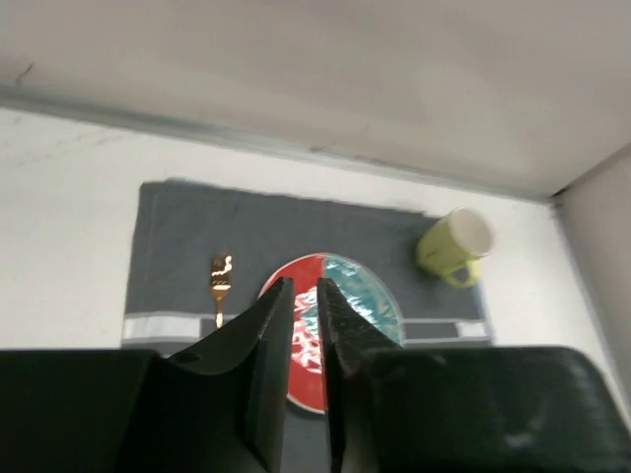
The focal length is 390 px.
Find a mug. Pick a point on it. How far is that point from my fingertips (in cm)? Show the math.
Where the fingertips would meet: at (303, 284), depth ≈ 14.9 cm
Mug: at (458, 240), depth ≈ 55.6 cm
Ahead = object depth − fingertip depth = 55.6 − 14.9 = 40.7 cm
Right of the fingertips ≈ 20.9 cm
Down from the fingertips ≈ -1.8 cm
Distance = √(ahead² + right² + down²) = √(40.7² + 20.9² + (-1.8)²) = 45.8 cm
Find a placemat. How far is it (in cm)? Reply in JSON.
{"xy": [189, 222], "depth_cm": 52.9}
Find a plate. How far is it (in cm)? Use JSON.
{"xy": [367, 295], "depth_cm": 57.0}
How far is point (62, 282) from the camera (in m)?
0.443
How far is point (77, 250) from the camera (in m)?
0.464
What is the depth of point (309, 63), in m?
0.532
